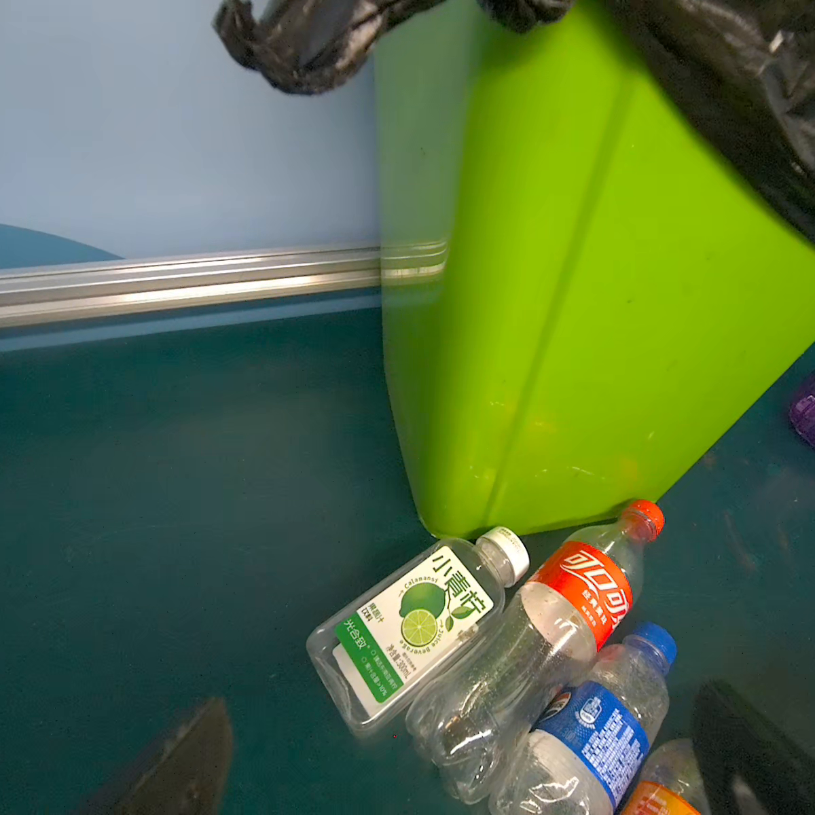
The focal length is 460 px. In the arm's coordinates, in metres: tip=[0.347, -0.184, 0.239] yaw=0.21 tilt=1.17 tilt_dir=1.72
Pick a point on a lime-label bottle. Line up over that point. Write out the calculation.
Lime-label bottle: pixel (409, 629)
Where the gripper would land: (394, 798)
Error right in the picture ~ 0.001 m
Error up in the picture ~ 0.076 m
Picture right, in the arm's axes = (cos(yaw), sin(yaw)) = (cos(0.21), sin(0.21)) = (0.978, 0.208)
Picture up, in the arm's axes = (-sin(yaw), cos(yaw)) = (-0.208, 0.978)
Move = error right * picture right + error up * picture up = 0.001 * (0.978, 0.208) + 0.076 * (-0.208, 0.978) = (-0.015, 0.075) m
Target = tip + move = (0.347, -0.184) + (-0.015, 0.075) = (0.332, -0.109) m
Length of the move = sqrt((-0.015)**2 + 0.075**2) = 0.076 m
Already lined up (within 0.02 m)? 0.076 >= 0.02, so no
